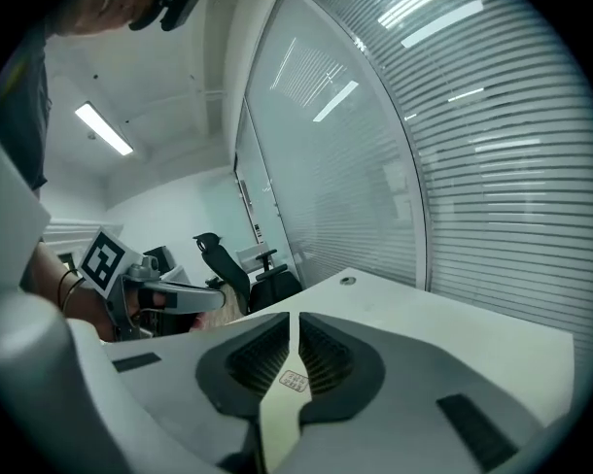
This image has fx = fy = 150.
Quick one: pixel (x=418, y=142) or pixel (x=199, y=176), which is farther out from the camera?
pixel (x=199, y=176)
Quick one: pixel (x=166, y=208) or pixel (x=177, y=301), which is farther out from the camera?
pixel (x=166, y=208)
Quick one: pixel (x=381, y=179) or pixel (x=225, y=143), which is farther out from the camera?
pixel (x=225, y=143)
How far off is pixel (x=261, y=128) from whoever took this picture, in centimetres?
101.3
